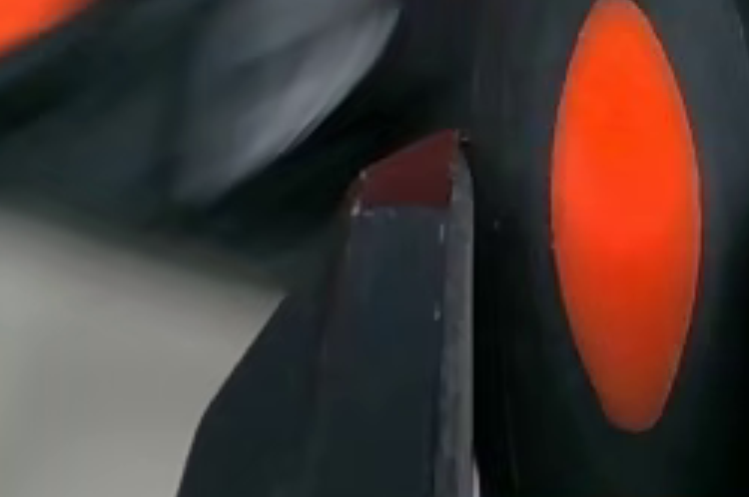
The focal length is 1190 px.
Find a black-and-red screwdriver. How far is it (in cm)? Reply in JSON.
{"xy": [627, 411], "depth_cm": 7.8}
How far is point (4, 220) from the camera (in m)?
0.158
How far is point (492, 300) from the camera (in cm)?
8.3
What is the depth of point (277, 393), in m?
0.064
